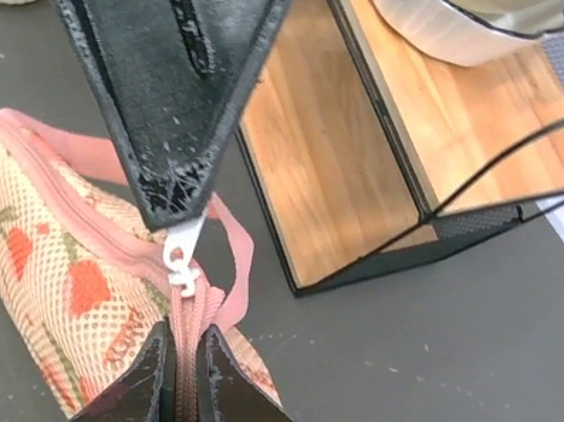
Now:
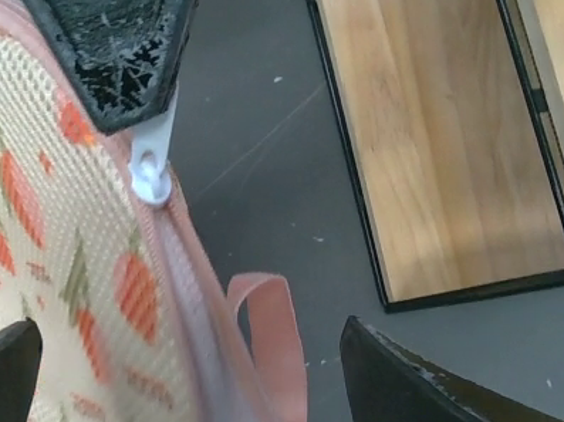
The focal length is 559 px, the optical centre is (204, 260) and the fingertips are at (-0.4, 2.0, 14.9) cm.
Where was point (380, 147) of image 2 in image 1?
[277, 169]
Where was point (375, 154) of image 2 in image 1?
[274, 174]
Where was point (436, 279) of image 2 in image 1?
[330, 264]
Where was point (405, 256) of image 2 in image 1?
[306, 250]
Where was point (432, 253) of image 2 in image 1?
[325, 247]
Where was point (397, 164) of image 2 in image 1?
[291, 181]
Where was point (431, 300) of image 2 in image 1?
[328, 282]
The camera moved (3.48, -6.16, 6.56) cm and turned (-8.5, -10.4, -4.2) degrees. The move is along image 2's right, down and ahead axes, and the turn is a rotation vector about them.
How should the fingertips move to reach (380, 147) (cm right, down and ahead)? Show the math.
Match in image 1: (277, 169)
Lens distortion: small
With the camera's turn undone = (277, 169) rotated by (8.5, 10.4, 4.2) degrees = (399, 85)
Parallax in y = 85 - 147 = -62 px
Pixels from centre = 85 - 260 = -175 px
Depth = (focal length * move down - pixels from centre * move ahead) / parallax = (559 * (-6.16) - (-175) * 6.56) / (-62) = (-3443.44 - (-1148)) / (-62) = -2295.44 / (-62) = 37.0 cm
Right of the camera = (x - centre x) * depth / focal length = (380 - 204) * 37.0 / 559 = 11.6 cm
Down from the camera = (y - centre y) * depth / focal length = (147 - 260) * 37.0 / 559 = -7.5 cm
Offset = (right, down, depth) - fingertips = (11.6, -7.5, 37.0) - (-0.4, 2.0, 14.9) = (12.0, -9.5, 22.1) cm
Between the fingers? no
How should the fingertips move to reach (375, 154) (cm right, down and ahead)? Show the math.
Match in image 1: (274, 174)
Lens distortion: small
With the camera's turn undone = (274, 174) rotated by (8.5, 10.4, 4.2) degrees = (395, 90)
Parallax in y = 90 - 154 = -64 px
Pixels from centre = 90 - 260 = -170 px
Depth = (focal length * move down - pixels from centre * move ahead) / parallax = (559 * (-6.16) - (-170) * 6.56) / (-64) = (-3443.44 - (-1115.2)) / (-64) = -2328.24 / (-64) = 36.4 cm
Right of the camera = (x - centre x) * depth / focal length = (375 - 204) * 36.4 / 559 = 11.1 cm
Down from the camera = (y - centre y) * depth / focal length = (154 - 260) * 36.4 / 559 = -6.9 cm
Offset = (right, down, depth) - fingertips = (11.1, -6.9, 36.4) - (-0.4, 2.0, 14.9) = (11.5, -8.9, 21.5) cm
Between the fingers? no
